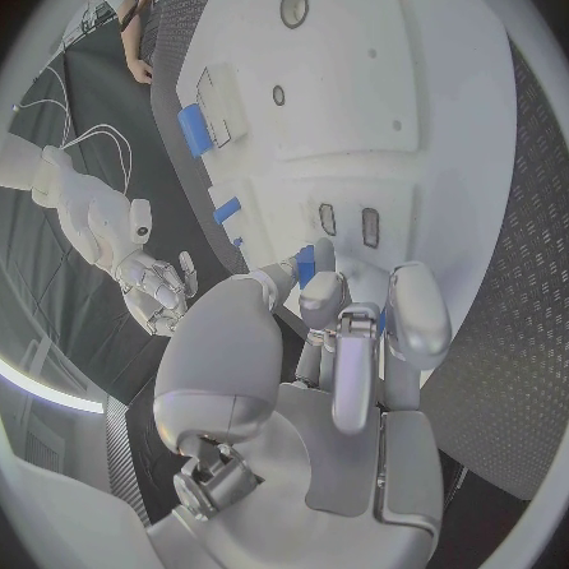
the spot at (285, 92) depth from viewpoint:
9.2cm
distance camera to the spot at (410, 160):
6.8cm
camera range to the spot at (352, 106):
6.9cm
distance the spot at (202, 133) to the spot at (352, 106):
21.1cm
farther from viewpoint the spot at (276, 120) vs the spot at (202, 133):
The spot at (202, 133)
